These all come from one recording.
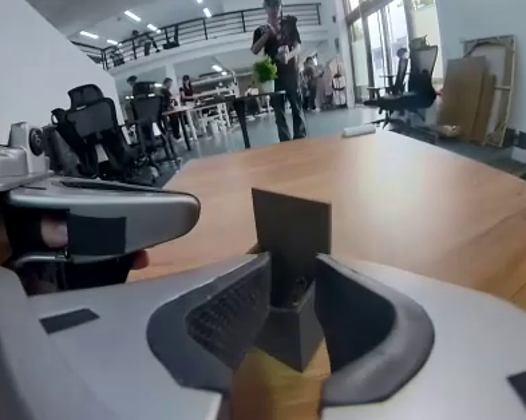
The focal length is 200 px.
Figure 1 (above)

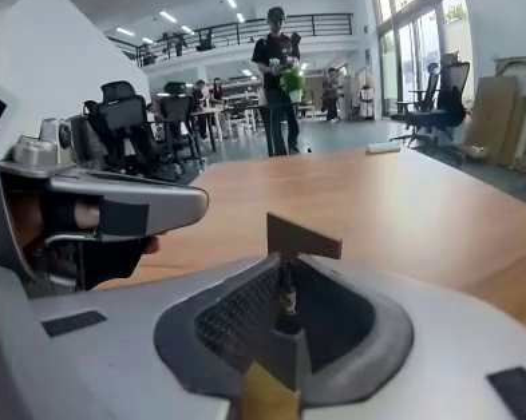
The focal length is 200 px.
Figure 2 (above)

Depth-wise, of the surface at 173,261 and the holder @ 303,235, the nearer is the holder @ 303,235.
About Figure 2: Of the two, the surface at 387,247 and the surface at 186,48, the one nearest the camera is the surface at 387,247.
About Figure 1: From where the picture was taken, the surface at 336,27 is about 3.53 metres away.
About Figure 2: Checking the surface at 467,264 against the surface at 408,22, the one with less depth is the surface at 467,264.
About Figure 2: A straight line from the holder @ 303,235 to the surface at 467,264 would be 0.32 metres long.
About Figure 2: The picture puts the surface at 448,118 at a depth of 1.36 metres.
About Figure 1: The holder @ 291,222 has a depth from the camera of 0.18 metres.
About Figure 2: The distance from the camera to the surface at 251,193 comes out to 0.66 metres.
